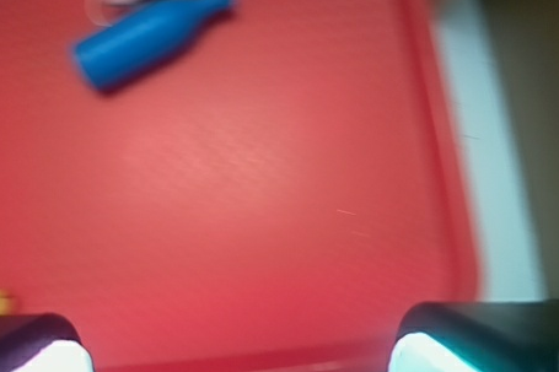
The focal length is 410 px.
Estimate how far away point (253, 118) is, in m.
0.284
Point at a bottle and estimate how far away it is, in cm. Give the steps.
Location: (151, 34)
Opposite edges: (143, 6), (170, 55)
Size in the image = sqrt((170 - 143)^2 + (55 - 6)^2) = 56 px
Real size ≈ 3.7 cm
Depth = focal length * real size / size in the image = 410 * 3.7 / 56 = 27.1 cm
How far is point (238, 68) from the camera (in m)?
0.287
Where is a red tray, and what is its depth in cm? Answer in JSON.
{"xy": [236, 220], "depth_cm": 27.8}
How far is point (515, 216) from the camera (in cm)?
27.7
